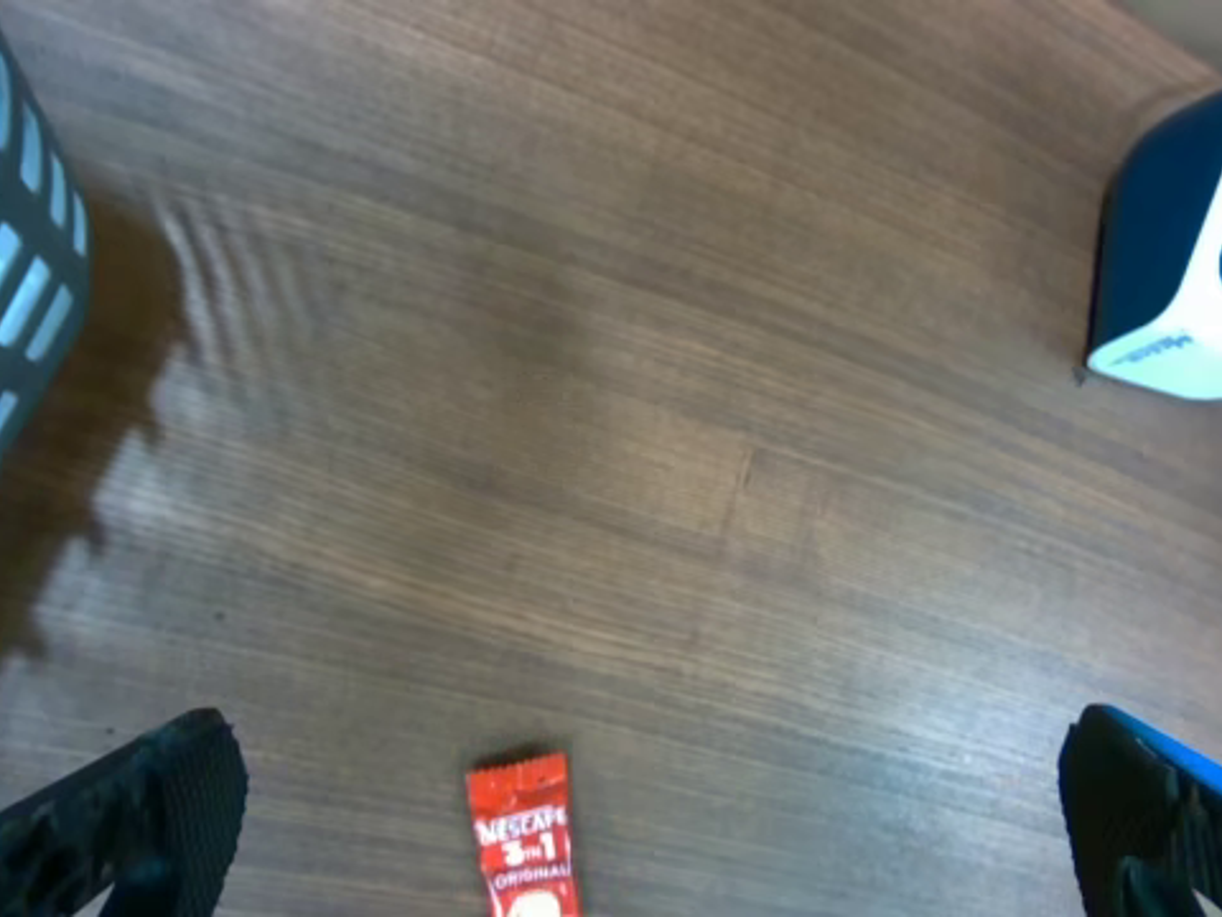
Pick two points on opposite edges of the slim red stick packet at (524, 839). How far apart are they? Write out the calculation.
Real span: about 3.0 cm
Edge pixels: (479, 844), (568, 835)
Apparent span = sqrt((568 - 479)^2 + (844 - 835)^2) = 89 px
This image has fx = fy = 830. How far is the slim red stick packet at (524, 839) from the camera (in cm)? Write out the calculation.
Distance = focal length * real span / apparent span = 830 * 3.0 / 89 = 28.0 cm
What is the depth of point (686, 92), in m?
0.34
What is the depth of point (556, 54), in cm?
32.4
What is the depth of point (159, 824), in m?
0.08
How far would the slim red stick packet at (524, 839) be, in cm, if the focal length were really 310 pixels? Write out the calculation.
Distance = focal length * real span / apparent span = 310 * 3.0 / 89 = 10.4 cm
